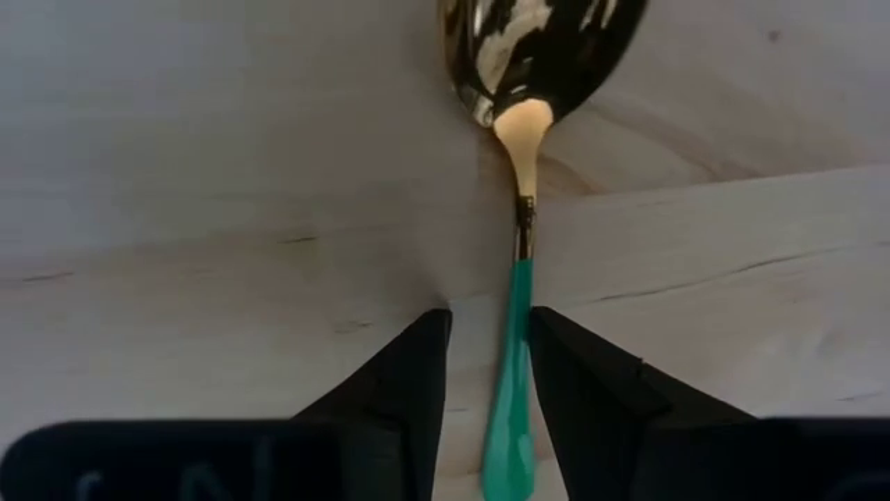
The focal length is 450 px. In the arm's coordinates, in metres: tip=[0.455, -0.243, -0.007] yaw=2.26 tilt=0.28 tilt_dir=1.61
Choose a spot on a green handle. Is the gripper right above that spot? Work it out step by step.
Green handle: at (511, 383)
Going straight down, the gripper lands at: (490, 333)
Error right in the image ≈ 0.001 m
Error up in the image ≈ -0.005 m
Image right, in the arm's axes = (cos(yaw), sin(yaw)) = (cos(2.26), sin(2.26)) = (-0.636, 0.772)
Image up, in the arm's axes = (-sin(yaw), cos(yaw)) = (-0.772, -0.636)
Move = error right × image right + error up × image up = 0.001 × (-0.636, 0.772) + (-0.005) × (-0.772, -0.636) = (0.003, 0.004) m
Target = tip + move = (0.455, -0.243) + (0.003, 0.004) = (0.458, -0.239) m
Length of the move = √(0.003² + 0.004²) = 0.005 m
Lined up (within 0.02 m)? 0.005 < 0.02, so yes
